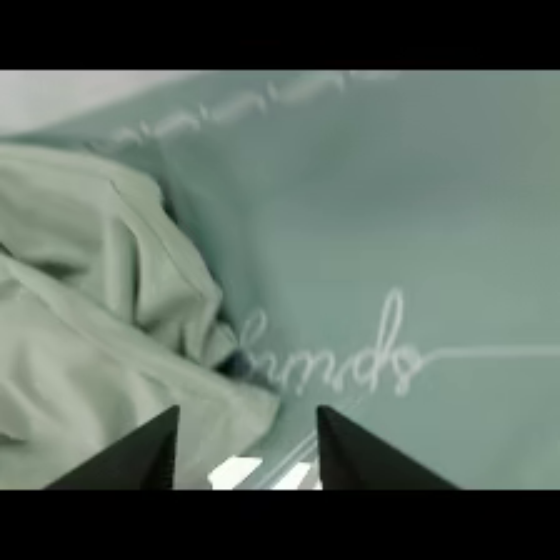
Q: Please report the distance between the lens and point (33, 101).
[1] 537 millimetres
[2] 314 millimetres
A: [2] 314 millimetres
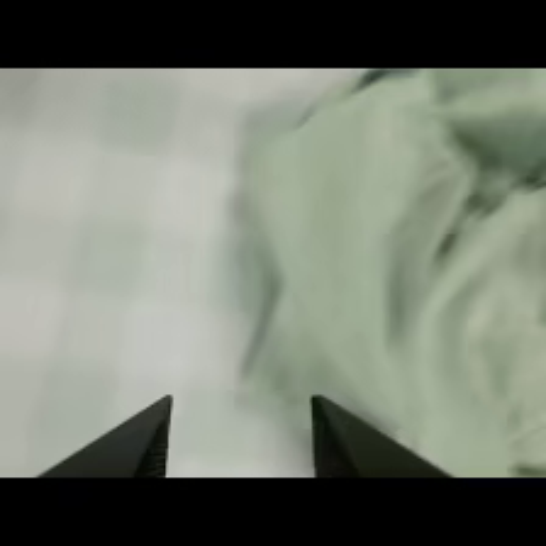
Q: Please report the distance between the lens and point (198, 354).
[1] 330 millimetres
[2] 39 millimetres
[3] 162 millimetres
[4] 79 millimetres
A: [1] 330 millimetres
